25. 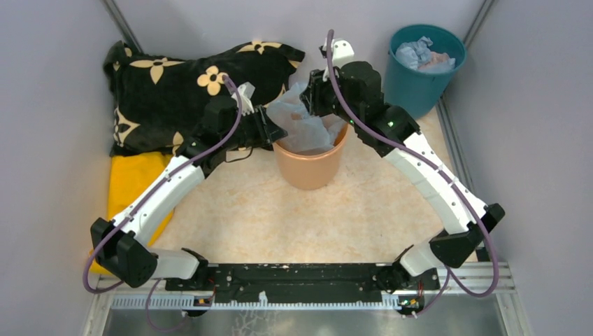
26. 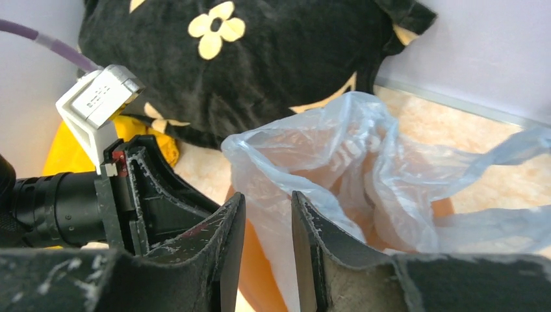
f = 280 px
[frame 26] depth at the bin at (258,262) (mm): 324
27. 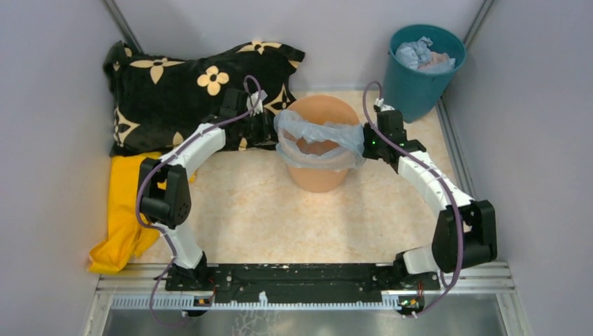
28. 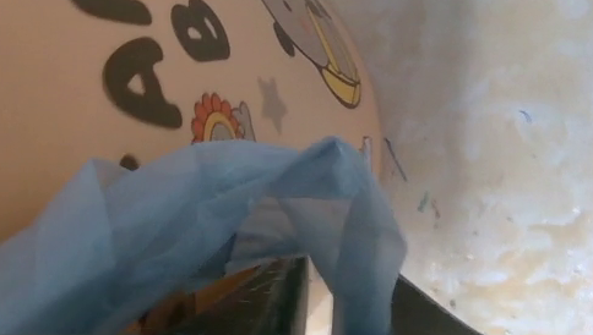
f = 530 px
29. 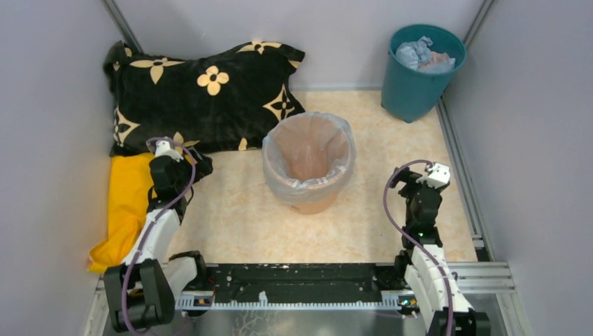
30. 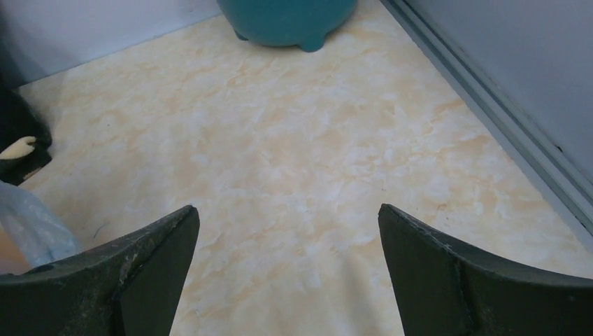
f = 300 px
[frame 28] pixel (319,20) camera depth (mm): 216
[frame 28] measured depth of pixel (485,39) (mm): 243
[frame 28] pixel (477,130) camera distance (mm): 249
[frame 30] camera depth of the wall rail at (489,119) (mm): 303
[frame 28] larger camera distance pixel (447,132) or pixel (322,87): pixel (447,132)
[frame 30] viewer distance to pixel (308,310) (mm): 244
